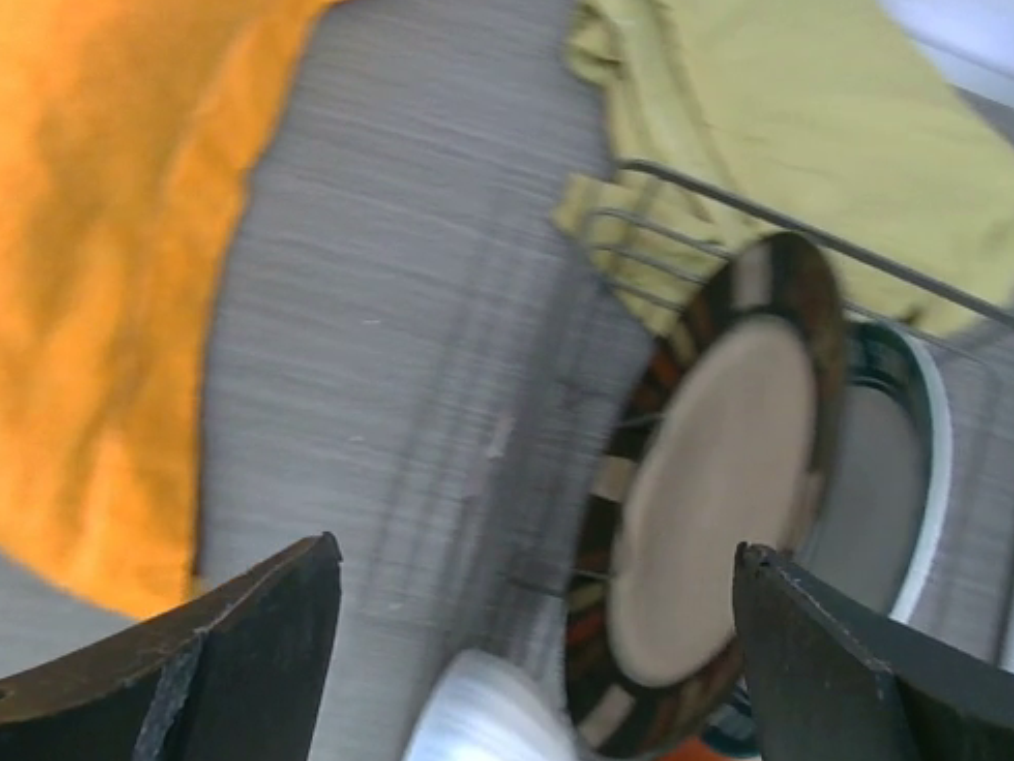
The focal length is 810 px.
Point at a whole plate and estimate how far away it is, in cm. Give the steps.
Location: (717, 462)
Edges: (586, 744), (820, 251)
Size in the image = √((820 - 586)² + (744 - 251)²) = 546 px
Physical size ≈ 21.0 cm
Distance = focal length · physical size / size in the image = 810 · 21.0 / 546 = 31.2 cm
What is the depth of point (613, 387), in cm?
46.1
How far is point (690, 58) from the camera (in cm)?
44.5
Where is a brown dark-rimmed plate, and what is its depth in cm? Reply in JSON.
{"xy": [630, 720], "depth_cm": 31.1}
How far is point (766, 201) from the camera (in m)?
0.454
